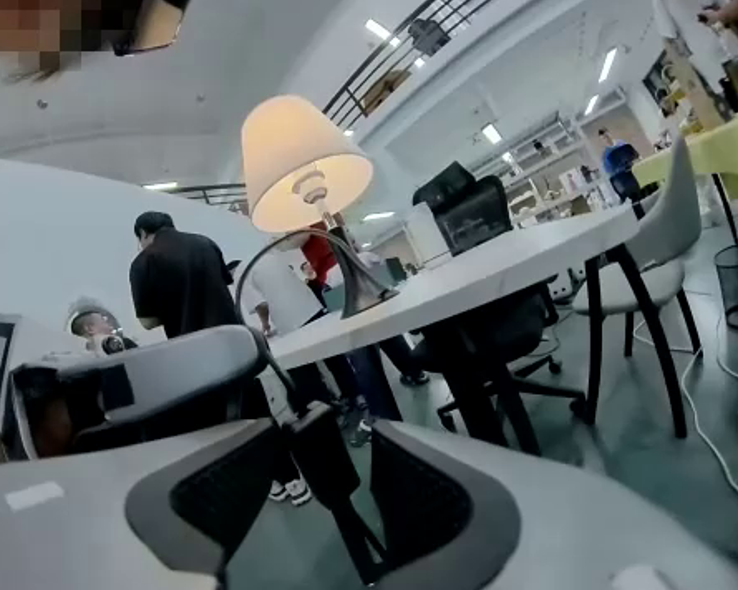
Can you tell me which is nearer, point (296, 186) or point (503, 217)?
point (296, 186)

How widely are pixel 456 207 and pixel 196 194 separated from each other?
4.595 m

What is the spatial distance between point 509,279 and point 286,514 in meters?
1.350

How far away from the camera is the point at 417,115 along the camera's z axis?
276.7 centimetres

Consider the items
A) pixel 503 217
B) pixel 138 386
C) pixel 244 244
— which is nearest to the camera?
pixel 138 386

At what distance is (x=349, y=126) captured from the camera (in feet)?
11.733

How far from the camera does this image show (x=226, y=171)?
5.292 meters

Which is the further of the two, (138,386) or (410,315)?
(410,315)

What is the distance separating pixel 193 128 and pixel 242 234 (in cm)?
386.7

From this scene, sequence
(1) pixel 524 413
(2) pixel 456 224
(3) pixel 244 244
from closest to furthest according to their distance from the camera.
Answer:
(1) pixel 524 413, (2) pixel 456 224, (3) pixel 244 244

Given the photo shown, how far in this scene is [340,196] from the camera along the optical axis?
44.4 centimetres

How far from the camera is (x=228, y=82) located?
10.925 ft

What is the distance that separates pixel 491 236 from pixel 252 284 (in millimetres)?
1282

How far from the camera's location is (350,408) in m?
1.686

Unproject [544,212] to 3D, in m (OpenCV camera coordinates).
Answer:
(2.042, -0.927, 2.631)

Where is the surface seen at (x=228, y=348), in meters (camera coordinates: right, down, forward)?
(-0.057, 0.022, 0.091)

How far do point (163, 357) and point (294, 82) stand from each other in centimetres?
571.6

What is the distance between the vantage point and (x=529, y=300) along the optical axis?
0.852m

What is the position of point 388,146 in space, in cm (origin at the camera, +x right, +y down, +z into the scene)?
(32.2, -199.9, 317.1)

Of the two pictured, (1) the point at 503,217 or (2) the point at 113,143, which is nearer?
(1) the point at 503,217

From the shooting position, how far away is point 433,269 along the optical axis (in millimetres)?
682

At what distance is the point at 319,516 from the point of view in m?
0.857

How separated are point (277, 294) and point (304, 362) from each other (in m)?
1.249
